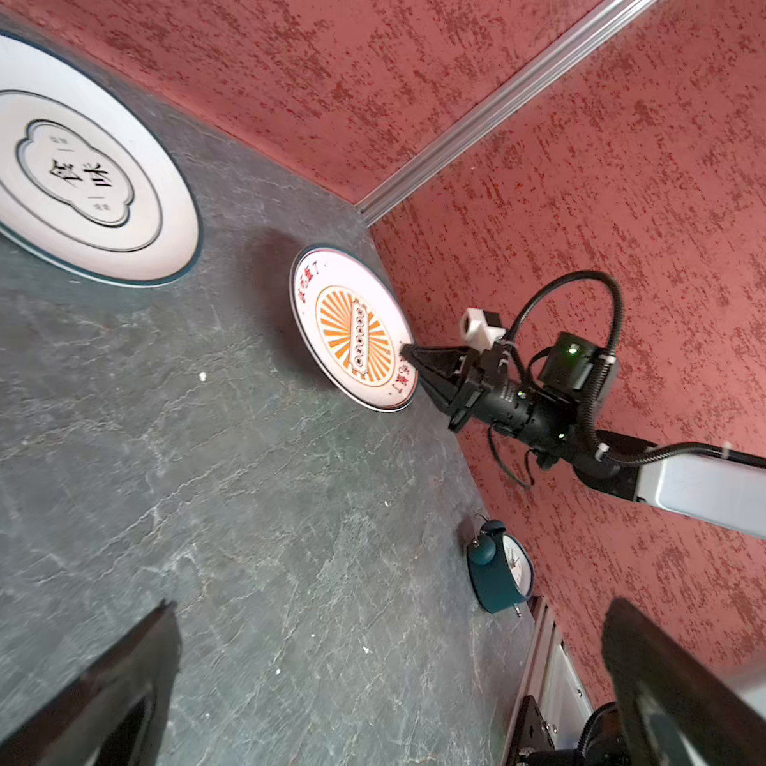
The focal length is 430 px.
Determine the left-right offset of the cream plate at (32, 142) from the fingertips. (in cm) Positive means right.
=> -23.6
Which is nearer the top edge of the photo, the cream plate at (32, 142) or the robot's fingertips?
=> the cream plate at (32, 142)
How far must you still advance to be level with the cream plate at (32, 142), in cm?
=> 26.6
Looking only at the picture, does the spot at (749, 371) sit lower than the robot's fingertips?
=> no
